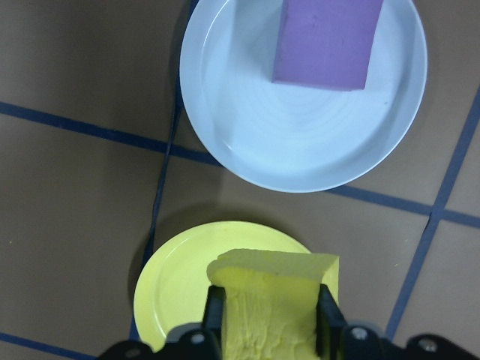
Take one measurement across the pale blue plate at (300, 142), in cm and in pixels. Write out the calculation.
Real size ≈ 18.9 cm
Opposite edges: (183, 96), (421, 96)
Size in pixels = 421 - 183 = 238 px
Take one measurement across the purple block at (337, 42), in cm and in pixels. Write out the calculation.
Real size ≈ 5.9 cm
Opposite edges: (279, 34), (371, 47)
Size in pixels = sqrt((371 - 279)^2 + (47 - 34)^2) = 93 px
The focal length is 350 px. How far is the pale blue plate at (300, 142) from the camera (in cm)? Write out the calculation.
Distance = focal length * real size / size in pixels = 350 * 18.9 / 238 = 27.8 cm
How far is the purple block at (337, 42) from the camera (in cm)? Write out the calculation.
Distance = focal length * real size / size in pixels = 350 * 5.9 / 93 = 22.2 cm
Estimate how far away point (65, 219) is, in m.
0.327
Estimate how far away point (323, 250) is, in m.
0.320
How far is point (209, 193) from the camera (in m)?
0.313
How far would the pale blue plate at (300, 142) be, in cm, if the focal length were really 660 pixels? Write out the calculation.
Distance = focal length * real size / size in pixels = 660 * 18.9 / 238 = 52.4 cm
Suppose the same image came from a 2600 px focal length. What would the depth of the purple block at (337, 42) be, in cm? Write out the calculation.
Distance = focal length * real size / size in pixels = 2600 * 5.9 / 93 = 164.9 cm
